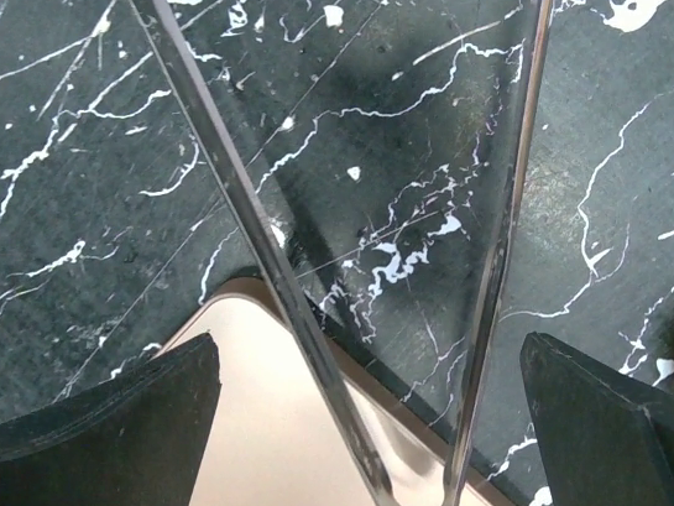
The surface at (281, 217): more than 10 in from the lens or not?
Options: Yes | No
No
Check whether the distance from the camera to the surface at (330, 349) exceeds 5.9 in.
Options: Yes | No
Yes
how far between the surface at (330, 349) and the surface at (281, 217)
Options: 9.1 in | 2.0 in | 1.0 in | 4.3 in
2.0 in
